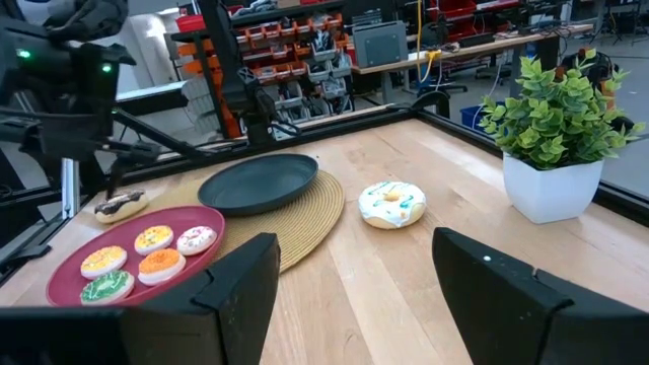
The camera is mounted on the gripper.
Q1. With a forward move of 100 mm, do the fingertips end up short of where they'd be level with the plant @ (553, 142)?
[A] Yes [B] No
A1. [A]

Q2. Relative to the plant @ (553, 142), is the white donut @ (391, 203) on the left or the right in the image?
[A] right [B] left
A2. [B]

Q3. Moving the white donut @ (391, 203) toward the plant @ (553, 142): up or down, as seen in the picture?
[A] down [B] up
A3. [B]

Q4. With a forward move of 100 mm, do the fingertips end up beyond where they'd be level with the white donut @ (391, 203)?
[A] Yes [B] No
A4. [B]

